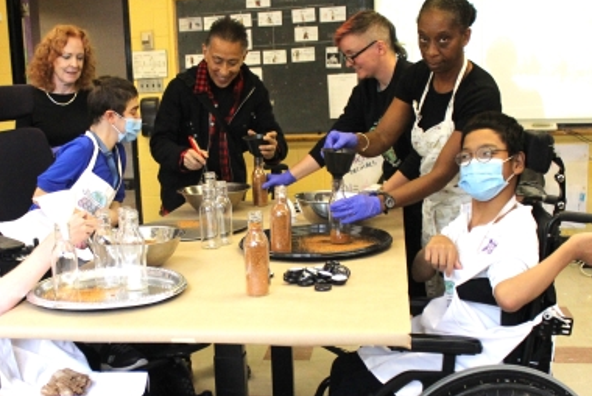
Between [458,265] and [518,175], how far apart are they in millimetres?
294

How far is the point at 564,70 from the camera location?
5221mm

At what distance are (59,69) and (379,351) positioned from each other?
1974mm

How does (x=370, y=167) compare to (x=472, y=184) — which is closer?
(x=472, y=184)

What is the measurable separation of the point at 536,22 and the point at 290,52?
1592 millimetres

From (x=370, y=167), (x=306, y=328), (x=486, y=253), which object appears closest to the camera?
(x=306, y=328)

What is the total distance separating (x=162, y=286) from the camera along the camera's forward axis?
181cm

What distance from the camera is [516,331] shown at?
1863mm

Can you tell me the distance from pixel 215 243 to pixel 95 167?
57 cm

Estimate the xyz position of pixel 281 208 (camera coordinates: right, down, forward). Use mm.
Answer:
(-40, 27, 2056)

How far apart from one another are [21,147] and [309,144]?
296 cm

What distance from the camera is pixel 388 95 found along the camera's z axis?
300 cm

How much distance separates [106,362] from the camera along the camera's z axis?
2214 millimetres

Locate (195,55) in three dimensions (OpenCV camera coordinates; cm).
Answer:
(-71, -100, 545)

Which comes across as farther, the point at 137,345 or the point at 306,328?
the point at 137,345

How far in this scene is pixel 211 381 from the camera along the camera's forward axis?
3184mm

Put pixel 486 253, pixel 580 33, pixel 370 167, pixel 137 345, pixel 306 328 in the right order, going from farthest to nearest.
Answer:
pixel 580 33, pixel 370 167, pixel 137 345, pixel 486 253, pixel 306 328

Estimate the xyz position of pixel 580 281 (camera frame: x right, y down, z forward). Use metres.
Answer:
(1.65, 0.49, 4.66)

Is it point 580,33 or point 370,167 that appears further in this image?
point 580,33

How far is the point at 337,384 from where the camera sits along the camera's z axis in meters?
2.11

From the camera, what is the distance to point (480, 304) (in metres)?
1.93

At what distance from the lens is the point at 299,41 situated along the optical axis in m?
5.32

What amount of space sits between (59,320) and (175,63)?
161 inches
